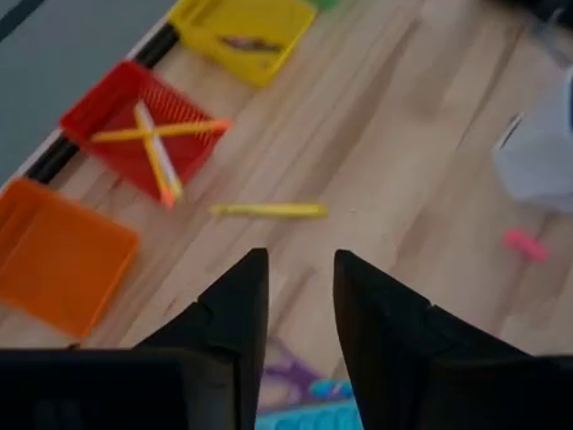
So is the yellow pencil @ (219, 124) left of the fingers, or right of them?
left
Give me the side offset to the orange bin @ (47, 253), measured from the fingertips.
left: 10.1in
What distance along the pointing axis separates the jaws from the yellow pencil @ (219, 124)?
14.1in
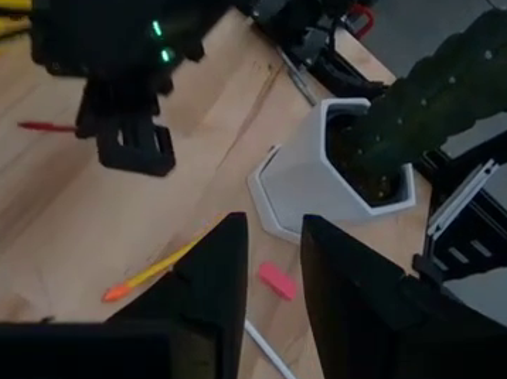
So is the yellow pencil @ (121, 290) left of the fingers, or right of them?
left
What distance along the pointing axis separates the jaws from the yellow pencil @ (121, 290)?
9.9in
